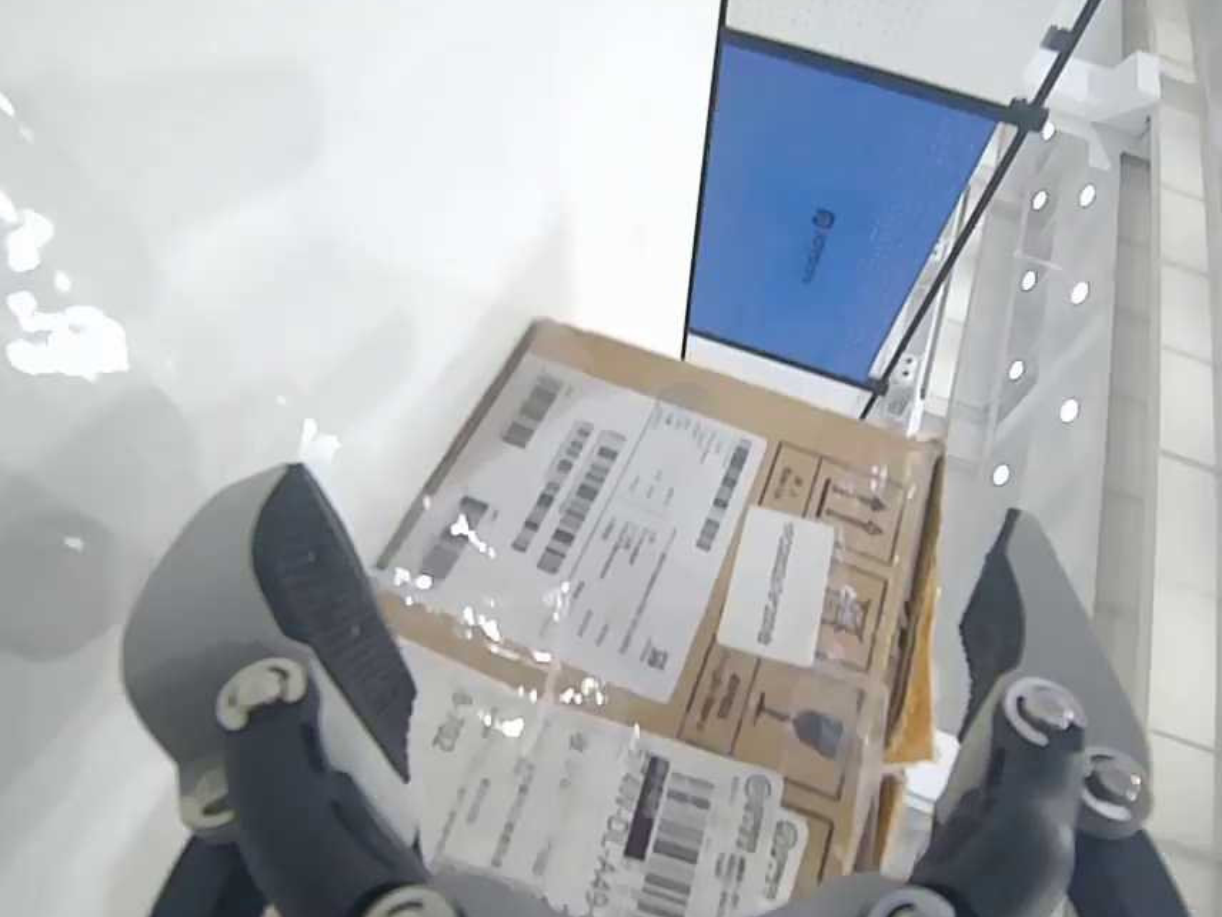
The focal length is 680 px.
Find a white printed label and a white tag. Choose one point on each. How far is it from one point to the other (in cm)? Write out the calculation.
White printed label: at (577, 532), depth ≈ 22.3 cm
White tag: at (781, 563), depth ≈ 22.3 cm
Difference in the image plane ≈ 6.7 cm
Depth difference = 22.3 - 22.3 = 0.0 cm
Straight-line distance = sqrt(difference in the image plane^2 + depth difference^2) = sqrt(6.7^2 + 0.0^2) = 6.7 cm
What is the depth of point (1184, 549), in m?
5.184
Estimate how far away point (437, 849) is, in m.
0.175
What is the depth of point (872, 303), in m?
2.840
